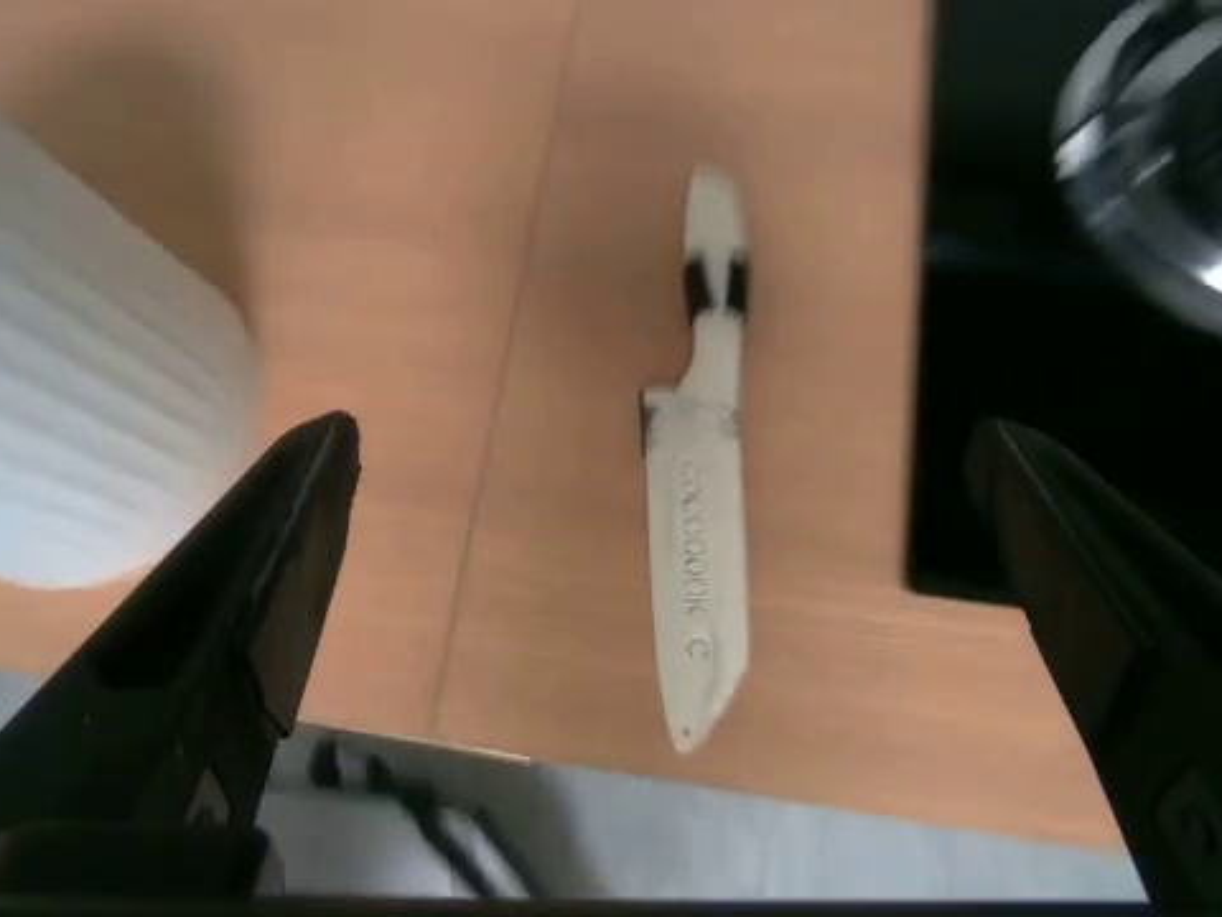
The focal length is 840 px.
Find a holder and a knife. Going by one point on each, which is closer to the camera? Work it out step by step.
Holder: pixel (1, 383), depth ~ 26.6 cm
Knife: pixel (698, 548), depth ~ 37.3 cm
Depths: 26.6 < 37.3
Closer: holder
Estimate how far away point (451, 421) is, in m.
0.412
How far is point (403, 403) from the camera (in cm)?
41.6
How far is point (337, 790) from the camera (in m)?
1.126
